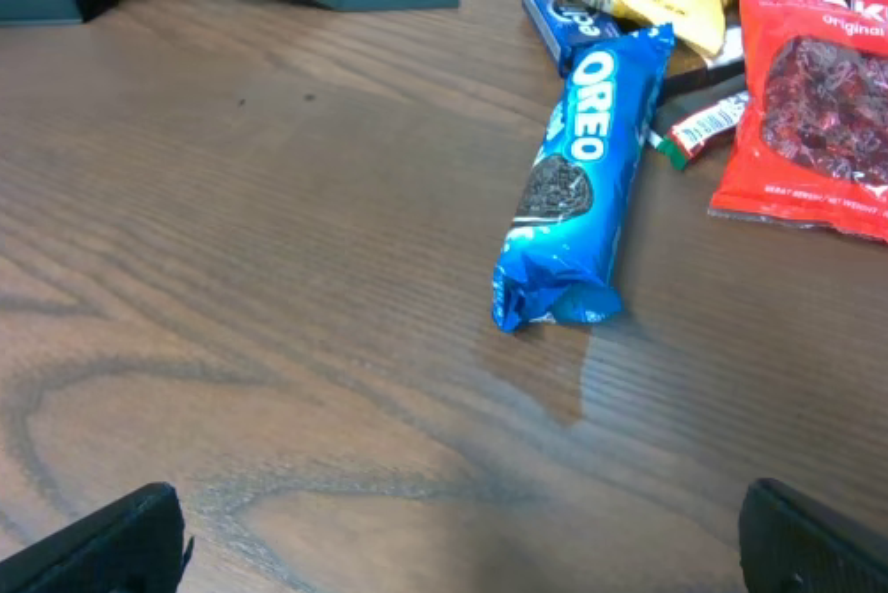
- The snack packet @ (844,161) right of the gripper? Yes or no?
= yes
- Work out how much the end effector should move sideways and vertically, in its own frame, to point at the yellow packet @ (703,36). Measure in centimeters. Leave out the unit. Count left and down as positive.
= -12.8, -8.1
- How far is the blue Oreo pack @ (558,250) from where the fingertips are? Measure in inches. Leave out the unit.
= 5.1
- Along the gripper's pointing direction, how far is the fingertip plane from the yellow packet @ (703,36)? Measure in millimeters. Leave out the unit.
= 259
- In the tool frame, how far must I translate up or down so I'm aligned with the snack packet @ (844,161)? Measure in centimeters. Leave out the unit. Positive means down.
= -2.9
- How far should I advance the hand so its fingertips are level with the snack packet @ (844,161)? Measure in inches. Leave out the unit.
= 7.2
